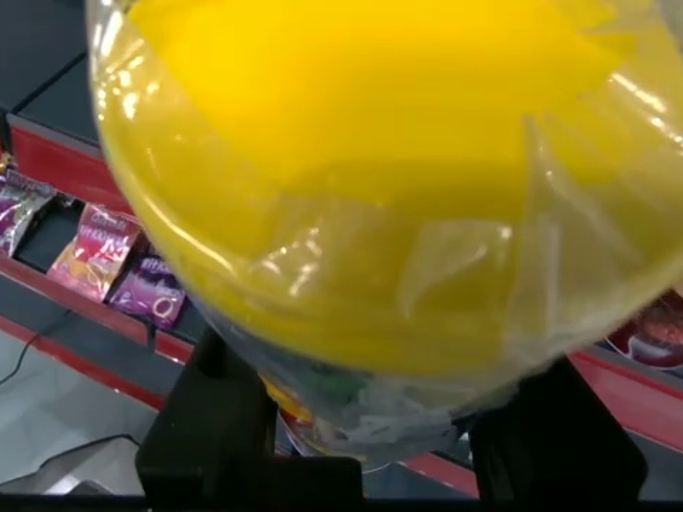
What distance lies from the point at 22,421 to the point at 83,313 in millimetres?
534

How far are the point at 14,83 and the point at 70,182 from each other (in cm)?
10.6

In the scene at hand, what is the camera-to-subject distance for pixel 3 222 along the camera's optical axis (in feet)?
2.50

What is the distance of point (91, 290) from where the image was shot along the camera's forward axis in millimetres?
728

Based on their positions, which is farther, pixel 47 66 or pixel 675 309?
pixel 47 66

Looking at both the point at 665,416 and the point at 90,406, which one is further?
the point at 90,406

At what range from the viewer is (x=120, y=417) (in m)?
1.08

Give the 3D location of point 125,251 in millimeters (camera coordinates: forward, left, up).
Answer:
(740, 347, 8)

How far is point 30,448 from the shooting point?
1.05 meters

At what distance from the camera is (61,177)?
35.1 cm

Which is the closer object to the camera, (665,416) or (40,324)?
(665,416)

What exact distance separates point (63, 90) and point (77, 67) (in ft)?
0.10

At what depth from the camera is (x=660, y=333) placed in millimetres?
254

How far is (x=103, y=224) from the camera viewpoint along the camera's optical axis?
0.75 metres

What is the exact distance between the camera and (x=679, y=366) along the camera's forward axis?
278mm

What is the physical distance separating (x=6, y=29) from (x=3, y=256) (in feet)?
1.56

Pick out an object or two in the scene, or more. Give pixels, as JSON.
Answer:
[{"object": "chip can", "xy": [426, 171]}]

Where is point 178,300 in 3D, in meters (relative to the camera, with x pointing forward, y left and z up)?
(0.714, 0.252, -0.070)
